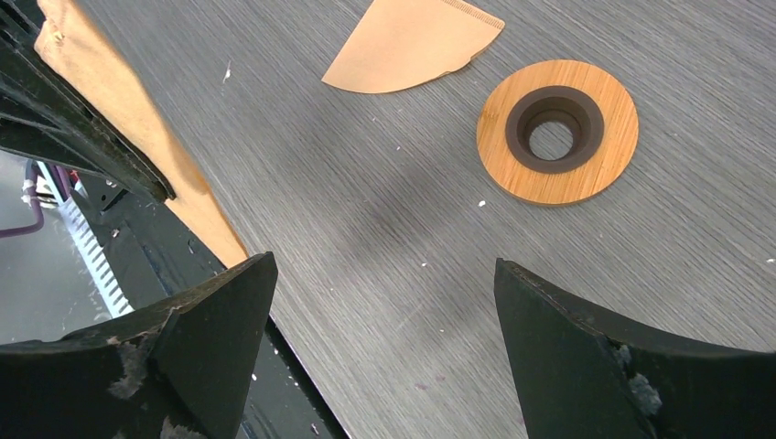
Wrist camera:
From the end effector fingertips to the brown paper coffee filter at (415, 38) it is 24.5 centimetres.
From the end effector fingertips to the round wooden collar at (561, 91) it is 19.2 centimetres.
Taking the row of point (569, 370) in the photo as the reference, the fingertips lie above it.
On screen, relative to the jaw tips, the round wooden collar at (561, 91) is higher.
